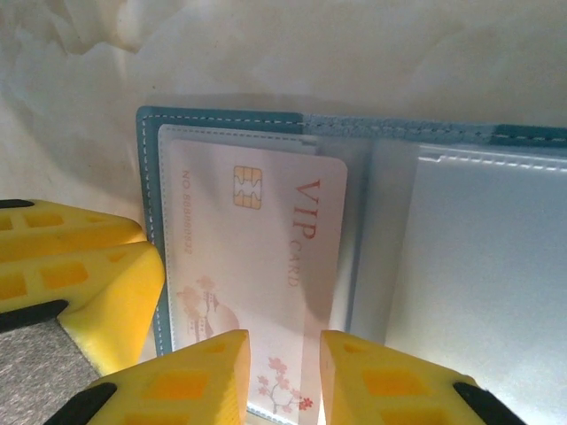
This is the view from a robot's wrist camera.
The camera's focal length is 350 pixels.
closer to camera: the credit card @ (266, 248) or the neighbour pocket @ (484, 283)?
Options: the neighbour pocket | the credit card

the neighbour pocket

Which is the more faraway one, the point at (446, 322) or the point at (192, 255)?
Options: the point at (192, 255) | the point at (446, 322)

the point at (192, 255)

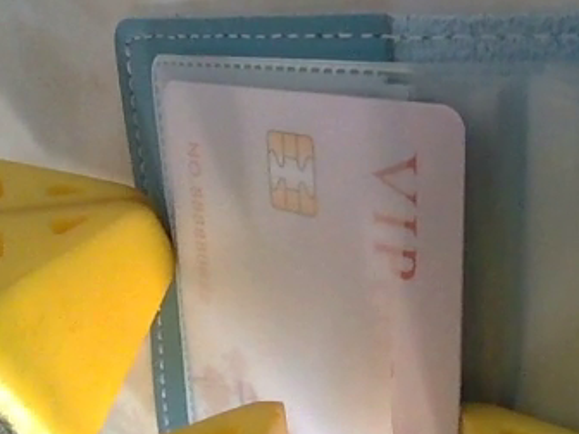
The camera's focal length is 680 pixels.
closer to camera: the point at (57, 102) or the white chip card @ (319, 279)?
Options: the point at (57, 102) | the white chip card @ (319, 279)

the white chip card @ (319, 279)

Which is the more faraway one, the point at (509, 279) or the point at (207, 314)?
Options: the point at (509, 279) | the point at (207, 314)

the point at (207, 314)

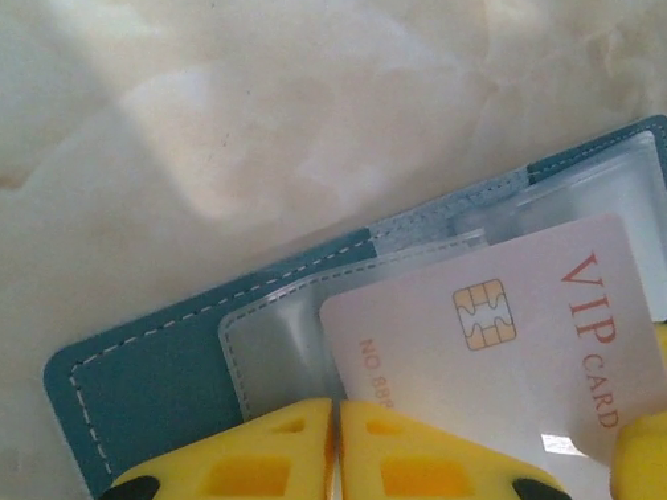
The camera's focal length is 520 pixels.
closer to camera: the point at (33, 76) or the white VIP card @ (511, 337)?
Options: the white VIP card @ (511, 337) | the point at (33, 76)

the point at (33, 76)

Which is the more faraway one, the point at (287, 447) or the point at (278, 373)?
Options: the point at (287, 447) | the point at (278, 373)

the point at (278, 373)

